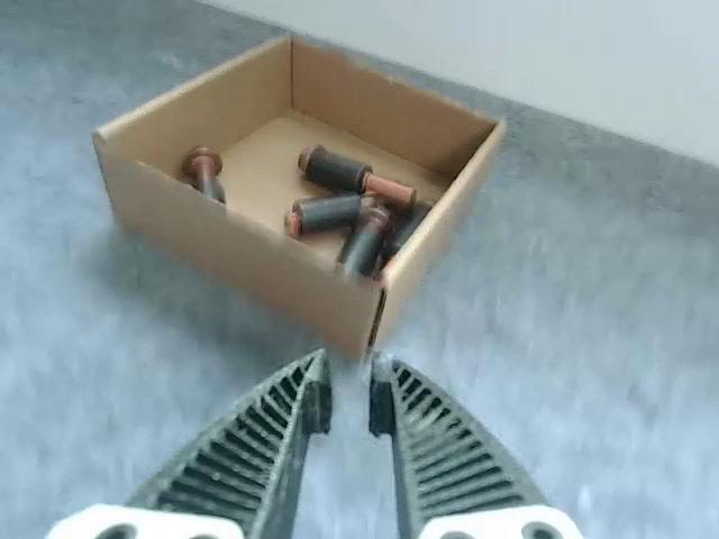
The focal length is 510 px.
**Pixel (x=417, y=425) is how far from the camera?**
About 0.099 m

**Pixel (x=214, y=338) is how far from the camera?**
About 0.228 m

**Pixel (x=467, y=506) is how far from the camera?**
About 0.079 m

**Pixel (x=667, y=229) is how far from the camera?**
About 0.333 m

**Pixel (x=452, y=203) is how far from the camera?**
About 0.235 m

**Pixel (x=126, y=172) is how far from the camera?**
About 0.225 m

